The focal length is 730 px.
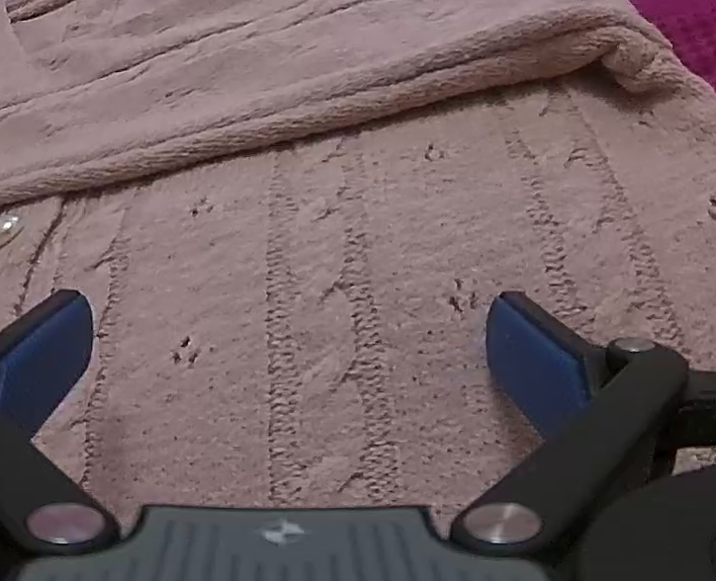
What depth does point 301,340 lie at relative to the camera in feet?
0.584

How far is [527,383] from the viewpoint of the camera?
0.121 m

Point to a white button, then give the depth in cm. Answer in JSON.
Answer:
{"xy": [10, 227], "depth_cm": 22.1}

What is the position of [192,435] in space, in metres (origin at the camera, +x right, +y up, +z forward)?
(-0.038, -0.035, 0.168)

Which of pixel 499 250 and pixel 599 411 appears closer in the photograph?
pixel 599 411

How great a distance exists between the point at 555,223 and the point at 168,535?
143 mm

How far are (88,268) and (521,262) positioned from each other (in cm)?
12.0

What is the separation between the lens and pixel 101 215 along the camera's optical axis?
0.727 feet

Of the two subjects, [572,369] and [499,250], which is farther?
[499,250]

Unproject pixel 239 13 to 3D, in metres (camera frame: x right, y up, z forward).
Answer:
(-0.048, 0.113, 0.285)

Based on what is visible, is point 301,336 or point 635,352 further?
point 301,336

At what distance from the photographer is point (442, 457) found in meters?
0.156

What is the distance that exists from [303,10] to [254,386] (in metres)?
0.163

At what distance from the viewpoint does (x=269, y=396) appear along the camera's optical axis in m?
0.171

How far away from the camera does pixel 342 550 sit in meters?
0.059

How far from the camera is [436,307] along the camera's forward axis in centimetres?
17.6

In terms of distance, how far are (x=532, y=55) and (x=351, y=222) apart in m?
0.078

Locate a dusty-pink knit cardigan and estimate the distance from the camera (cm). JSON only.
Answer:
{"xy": [388, 224], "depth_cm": 19.2}

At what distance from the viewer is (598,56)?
209 millimetres
